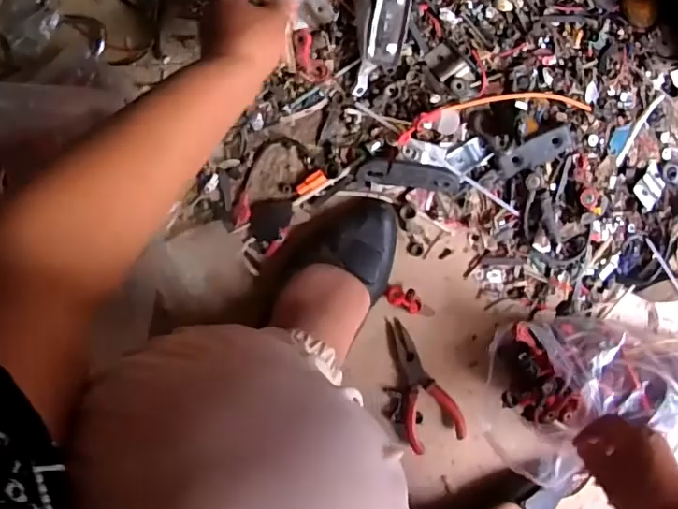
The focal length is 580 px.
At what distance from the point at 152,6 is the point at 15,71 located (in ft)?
0.519

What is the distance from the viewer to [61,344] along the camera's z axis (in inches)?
8.75

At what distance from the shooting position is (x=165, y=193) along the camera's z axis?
329 mm

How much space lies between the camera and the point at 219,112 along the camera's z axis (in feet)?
1.204

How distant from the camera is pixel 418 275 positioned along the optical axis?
57.1 cm

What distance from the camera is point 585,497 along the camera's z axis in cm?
61.7

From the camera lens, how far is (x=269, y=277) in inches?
22.03

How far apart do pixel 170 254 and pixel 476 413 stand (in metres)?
0.358

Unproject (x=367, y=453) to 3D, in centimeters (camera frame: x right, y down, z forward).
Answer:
(1.1, 6.2, 17.3)

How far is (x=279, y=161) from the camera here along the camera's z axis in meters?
0.555

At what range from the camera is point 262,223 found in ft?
1.830

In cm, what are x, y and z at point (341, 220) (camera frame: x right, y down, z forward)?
(0.2, -3.2, 54.1)

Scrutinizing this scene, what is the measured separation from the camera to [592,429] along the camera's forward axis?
1.562 feet

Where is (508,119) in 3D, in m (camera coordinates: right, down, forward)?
(0.162, -0.122, 0.512)
